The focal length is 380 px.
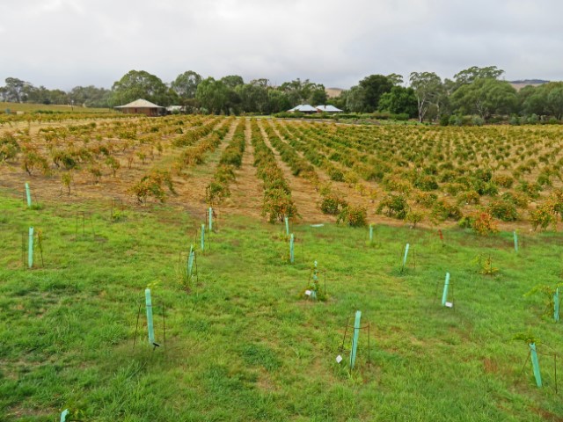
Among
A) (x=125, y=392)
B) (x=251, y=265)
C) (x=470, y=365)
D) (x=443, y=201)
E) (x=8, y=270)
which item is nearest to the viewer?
(x=125, y=392)

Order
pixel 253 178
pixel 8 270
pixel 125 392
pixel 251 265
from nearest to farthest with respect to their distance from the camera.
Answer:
pixel 125 392 < pixel 8 270 < pixel 251 265 < pixel 253 178

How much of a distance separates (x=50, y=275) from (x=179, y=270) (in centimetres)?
220

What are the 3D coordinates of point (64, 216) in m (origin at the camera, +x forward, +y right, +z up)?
(10.41, -5.92, -0.16)

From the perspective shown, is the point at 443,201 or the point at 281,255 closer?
the point at 281,255

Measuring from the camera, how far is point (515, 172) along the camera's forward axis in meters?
21.2

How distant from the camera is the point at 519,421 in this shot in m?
4.19

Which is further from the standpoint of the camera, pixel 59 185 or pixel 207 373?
pixel 59 185

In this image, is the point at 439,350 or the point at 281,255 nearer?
the point at 439,350

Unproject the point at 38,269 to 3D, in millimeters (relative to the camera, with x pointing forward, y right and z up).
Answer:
(7000, -4469, -1075)

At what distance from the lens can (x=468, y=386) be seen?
4.76 meters

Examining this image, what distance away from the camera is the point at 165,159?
22266 millimetres

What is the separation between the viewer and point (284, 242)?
9977mm

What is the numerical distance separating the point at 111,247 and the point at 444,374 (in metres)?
6.99

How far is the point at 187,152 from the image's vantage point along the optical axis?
21.4 m

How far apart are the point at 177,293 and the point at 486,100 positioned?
3499 inches

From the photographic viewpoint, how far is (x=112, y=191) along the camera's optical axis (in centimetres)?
1384

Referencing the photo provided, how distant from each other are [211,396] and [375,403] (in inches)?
73.2

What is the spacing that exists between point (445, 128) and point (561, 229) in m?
49.2

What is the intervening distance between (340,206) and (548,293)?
8.16 metres

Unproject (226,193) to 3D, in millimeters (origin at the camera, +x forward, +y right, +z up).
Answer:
(13875, -2003, 625)

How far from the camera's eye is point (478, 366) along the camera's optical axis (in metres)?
5.17

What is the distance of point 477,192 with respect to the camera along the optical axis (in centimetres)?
1650
